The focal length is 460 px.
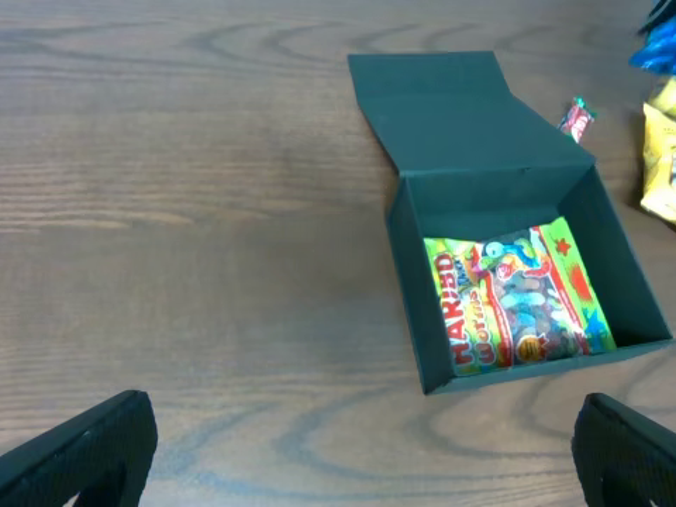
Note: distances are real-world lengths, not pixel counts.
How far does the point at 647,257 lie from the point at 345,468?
0.386m

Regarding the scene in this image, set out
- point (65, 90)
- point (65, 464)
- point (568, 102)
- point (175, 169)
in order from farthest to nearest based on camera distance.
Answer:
point (568, 102)
point (65, 90)
point (175, 169)
point (65, 464)

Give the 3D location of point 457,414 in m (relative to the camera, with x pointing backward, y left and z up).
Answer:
(-0.393, -0.104, -0.140)

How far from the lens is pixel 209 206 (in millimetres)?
462

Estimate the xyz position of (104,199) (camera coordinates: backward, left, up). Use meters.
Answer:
(-0.457, 0.227, 0.053)

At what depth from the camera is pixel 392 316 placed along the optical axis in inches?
16.83

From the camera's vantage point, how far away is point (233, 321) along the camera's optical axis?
1.358 feet

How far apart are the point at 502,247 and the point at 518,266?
0.088 ft

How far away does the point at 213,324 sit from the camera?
1.350 ft

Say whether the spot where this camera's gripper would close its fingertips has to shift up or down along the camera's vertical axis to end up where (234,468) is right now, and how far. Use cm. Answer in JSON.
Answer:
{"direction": "down", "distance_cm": 13.6}

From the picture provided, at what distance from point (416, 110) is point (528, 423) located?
35.1 centimetres

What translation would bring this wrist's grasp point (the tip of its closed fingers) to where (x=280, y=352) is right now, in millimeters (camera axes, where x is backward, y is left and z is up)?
(-310, 53, -53)

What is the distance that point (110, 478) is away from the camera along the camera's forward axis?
0.084m

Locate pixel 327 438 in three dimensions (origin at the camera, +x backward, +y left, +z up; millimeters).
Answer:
(-377, 8, -153)

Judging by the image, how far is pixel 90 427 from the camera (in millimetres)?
77

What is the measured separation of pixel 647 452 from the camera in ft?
0.227

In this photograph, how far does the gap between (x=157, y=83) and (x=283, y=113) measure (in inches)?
5.79

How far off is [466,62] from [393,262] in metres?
0.306

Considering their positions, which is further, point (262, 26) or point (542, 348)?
point (262, 26)

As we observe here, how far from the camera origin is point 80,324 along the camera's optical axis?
403 mm

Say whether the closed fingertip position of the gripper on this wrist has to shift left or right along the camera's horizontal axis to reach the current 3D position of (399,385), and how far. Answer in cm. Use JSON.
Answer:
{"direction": "right", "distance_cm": 5.0}

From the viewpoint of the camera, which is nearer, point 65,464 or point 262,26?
point 65,464

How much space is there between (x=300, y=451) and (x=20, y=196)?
1.173 feet

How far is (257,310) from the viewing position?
1.378 ft

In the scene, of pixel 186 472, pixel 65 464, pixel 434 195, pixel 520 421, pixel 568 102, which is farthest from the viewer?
pixel 568 102

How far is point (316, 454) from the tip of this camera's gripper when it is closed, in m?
0.307

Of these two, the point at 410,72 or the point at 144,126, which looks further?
the point at 410,72
